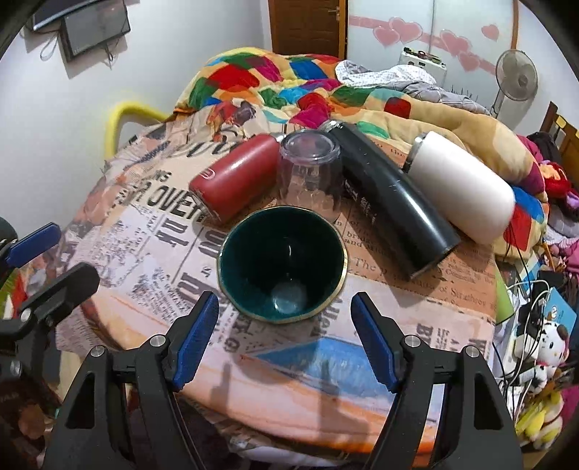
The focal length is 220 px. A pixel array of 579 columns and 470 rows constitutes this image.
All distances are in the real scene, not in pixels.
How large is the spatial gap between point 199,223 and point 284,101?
1.940 feet

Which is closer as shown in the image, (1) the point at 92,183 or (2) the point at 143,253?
(2) the point at 143,253

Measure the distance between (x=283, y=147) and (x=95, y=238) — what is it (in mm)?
372

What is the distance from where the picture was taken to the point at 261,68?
0.652m

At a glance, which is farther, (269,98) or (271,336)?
(269,98)

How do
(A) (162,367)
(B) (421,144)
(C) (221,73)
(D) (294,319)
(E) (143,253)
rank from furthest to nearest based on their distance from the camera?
(C) (221,73) > (E) (143,253) > (B) (421,144) > (D) (294,319) > (A) (162,367)

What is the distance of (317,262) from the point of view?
15.9 centimetres

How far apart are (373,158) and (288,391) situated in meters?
0.229

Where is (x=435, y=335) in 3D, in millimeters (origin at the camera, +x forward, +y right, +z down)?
(165, 140, 94)

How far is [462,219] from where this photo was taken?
0.193 metres

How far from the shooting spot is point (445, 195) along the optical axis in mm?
196

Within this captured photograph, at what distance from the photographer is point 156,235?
252 mm

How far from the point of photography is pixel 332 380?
0.157m

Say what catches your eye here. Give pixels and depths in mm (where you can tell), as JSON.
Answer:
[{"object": "newspaper-print cloth", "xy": [151, 246], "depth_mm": 243}, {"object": "black flask", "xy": [391, 202], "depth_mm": 185}, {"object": "red cup", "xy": [234, 177], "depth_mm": 217}, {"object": "white flask", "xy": [460, 188], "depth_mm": 180}, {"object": "colourful quilt", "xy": [274, 79], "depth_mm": 680}, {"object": "clear glass", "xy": [311, 170]}]

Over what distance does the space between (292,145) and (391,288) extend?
6.39 inches

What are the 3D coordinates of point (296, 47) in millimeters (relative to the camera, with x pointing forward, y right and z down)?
(1965, 100, -2225)

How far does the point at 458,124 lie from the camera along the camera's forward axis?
427 millimetres

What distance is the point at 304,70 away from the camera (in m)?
0.743
